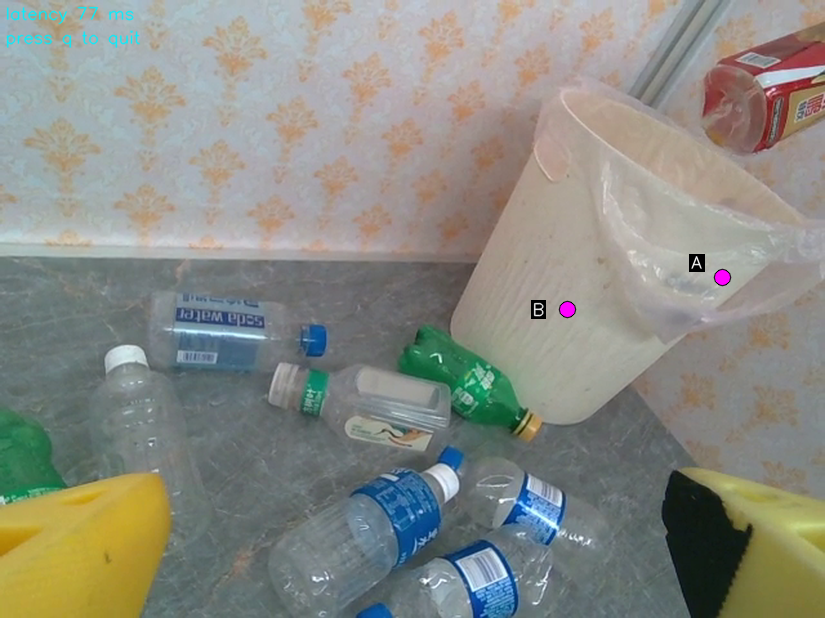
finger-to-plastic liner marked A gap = 0.43 m
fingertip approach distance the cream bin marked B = 0.37 m
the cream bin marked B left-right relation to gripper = Right
